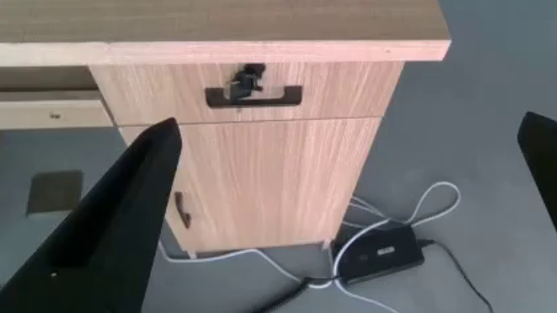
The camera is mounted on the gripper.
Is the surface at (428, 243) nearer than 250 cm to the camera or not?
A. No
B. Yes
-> B. Yes
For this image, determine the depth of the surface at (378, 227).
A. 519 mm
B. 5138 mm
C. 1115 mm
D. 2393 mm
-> C. 1115 mm
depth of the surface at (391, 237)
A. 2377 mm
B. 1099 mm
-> B. 1099 mm
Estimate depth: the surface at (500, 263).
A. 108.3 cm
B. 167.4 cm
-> A. 108.3 cm
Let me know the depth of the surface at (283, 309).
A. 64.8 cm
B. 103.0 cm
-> B. 103.0 cm
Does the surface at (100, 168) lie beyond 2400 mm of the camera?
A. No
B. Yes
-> A. No
